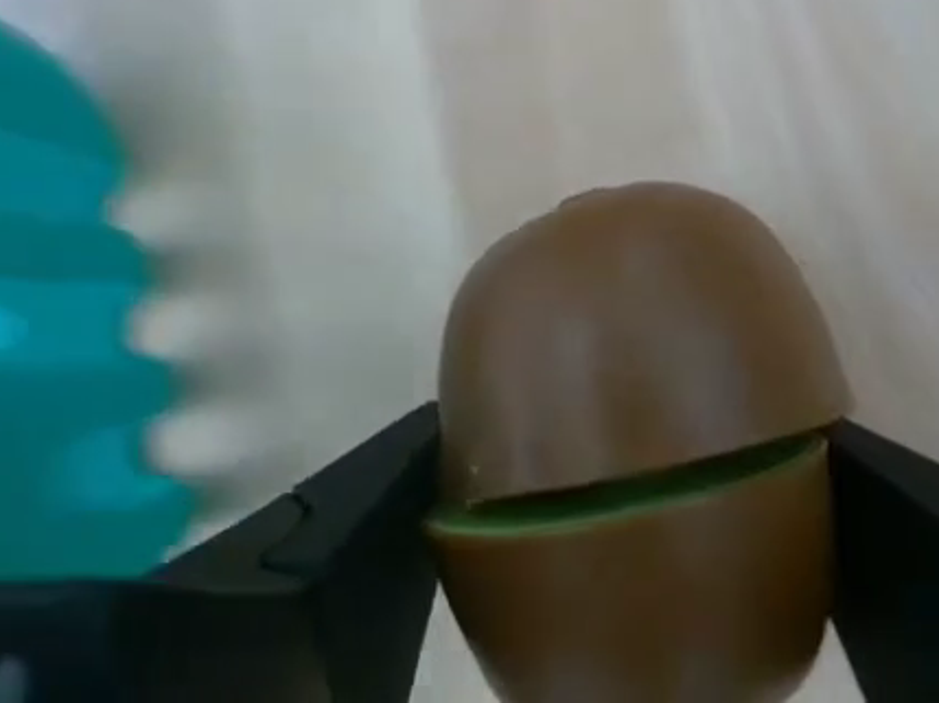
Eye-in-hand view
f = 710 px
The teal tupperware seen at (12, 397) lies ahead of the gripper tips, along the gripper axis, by 0.7 cm.
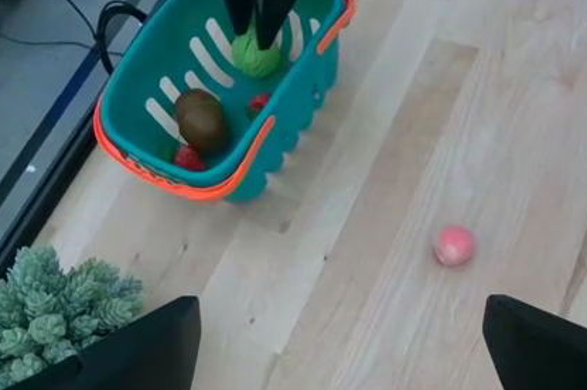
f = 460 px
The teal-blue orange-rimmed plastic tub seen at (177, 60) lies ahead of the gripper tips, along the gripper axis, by 38.3 cm.
